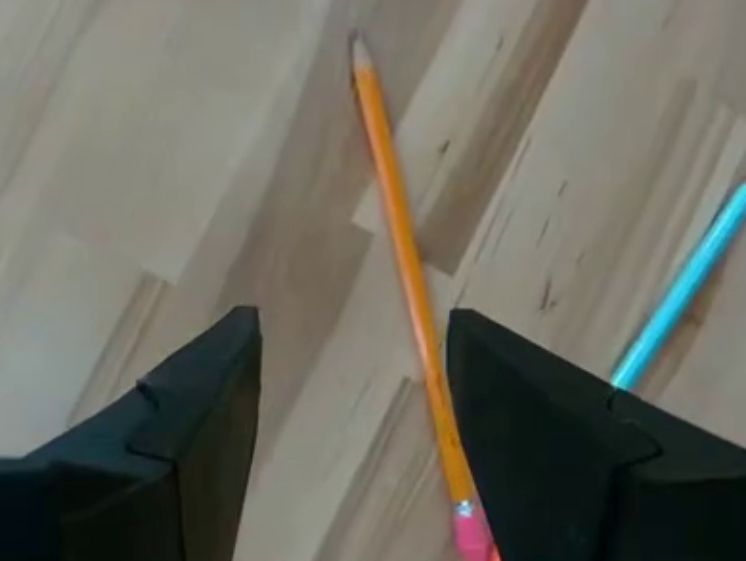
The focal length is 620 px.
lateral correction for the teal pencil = right
